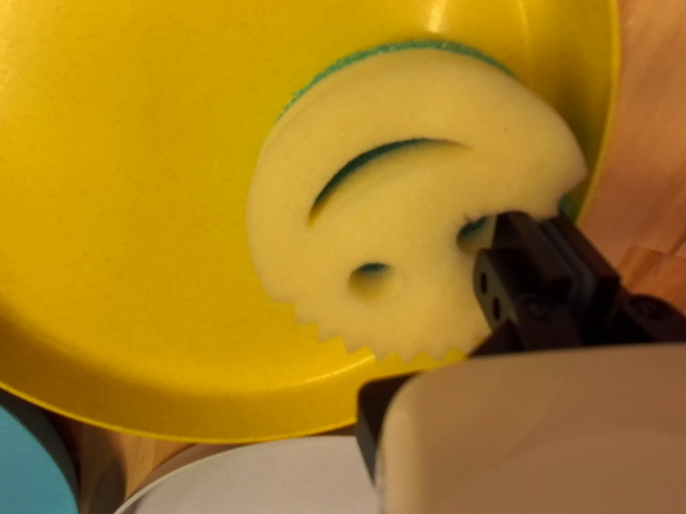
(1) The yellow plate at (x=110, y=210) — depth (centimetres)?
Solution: 18.2 centimetres
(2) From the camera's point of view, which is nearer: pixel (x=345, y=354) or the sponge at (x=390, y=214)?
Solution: The sponge at (x=390, y=214)
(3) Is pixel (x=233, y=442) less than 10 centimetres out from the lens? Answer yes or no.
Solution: No
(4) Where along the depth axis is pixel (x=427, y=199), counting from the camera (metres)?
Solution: 0.146 metres
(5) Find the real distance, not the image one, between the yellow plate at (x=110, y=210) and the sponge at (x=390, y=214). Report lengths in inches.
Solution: 4.1 inches
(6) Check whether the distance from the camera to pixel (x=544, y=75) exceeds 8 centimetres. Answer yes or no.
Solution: Yes
